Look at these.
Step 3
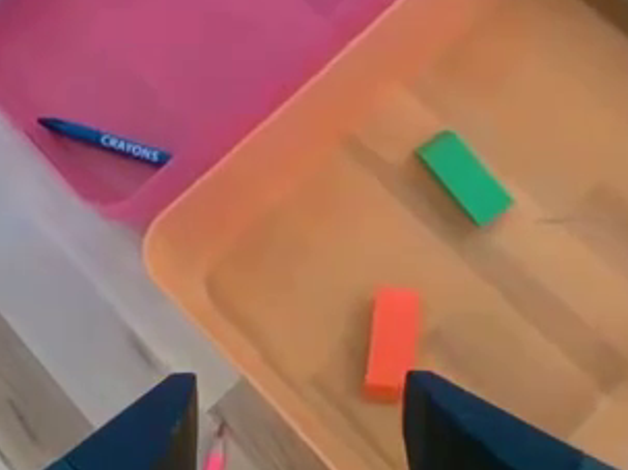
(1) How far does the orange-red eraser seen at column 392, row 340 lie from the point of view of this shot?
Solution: 0.303 m
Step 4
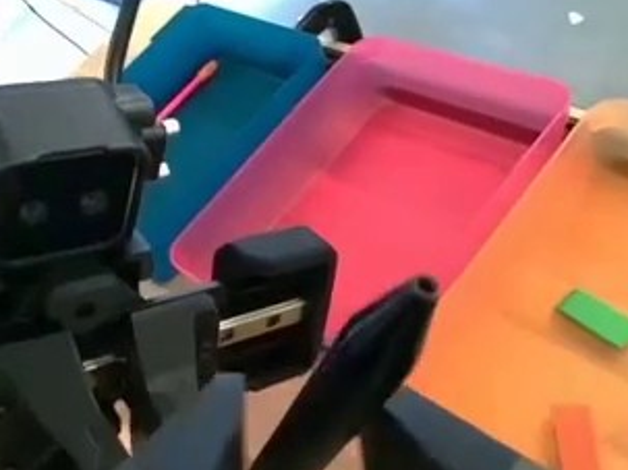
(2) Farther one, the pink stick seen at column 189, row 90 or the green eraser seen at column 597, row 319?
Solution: the pink stick
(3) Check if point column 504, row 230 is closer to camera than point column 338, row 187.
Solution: yes
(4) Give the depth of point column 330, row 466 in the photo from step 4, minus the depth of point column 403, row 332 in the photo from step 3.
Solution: 0.130 m
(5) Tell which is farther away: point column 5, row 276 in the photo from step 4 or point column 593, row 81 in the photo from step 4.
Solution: point column 593, row 81 in the photo from step 4
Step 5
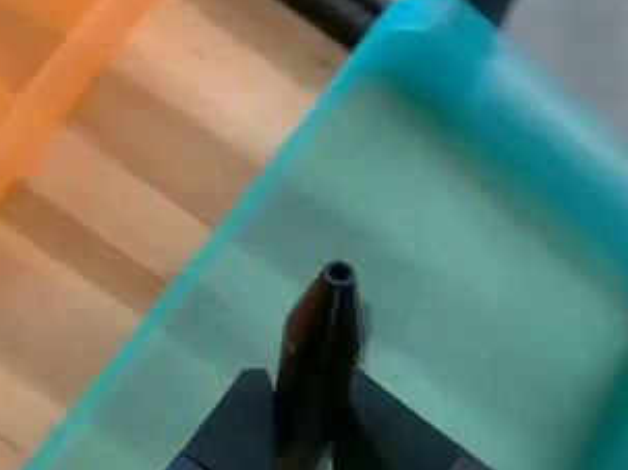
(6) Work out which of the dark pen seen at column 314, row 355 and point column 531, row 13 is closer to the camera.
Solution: the dark pen seen at column 314, row 355
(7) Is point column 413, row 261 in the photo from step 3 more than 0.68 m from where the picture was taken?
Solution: no
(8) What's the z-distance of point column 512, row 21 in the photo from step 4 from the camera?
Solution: 1.974 m
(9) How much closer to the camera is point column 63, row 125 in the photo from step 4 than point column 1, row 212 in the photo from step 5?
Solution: 0.057 m
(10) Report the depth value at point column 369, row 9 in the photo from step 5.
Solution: 0.288 m
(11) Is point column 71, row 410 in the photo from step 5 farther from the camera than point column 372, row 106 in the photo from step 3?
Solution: no
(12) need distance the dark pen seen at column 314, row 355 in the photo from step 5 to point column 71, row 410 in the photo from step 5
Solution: 0.181 m
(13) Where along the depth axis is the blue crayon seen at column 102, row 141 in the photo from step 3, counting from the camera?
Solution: 0.337 m
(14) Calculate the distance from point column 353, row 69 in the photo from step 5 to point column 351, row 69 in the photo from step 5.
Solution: 0.008 m
